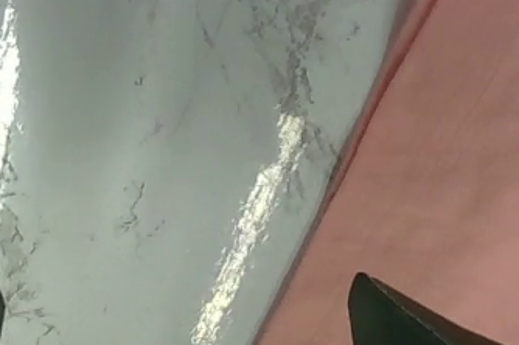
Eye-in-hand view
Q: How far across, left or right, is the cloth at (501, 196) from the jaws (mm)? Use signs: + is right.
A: 111
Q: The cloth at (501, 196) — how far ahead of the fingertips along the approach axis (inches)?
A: 2.2
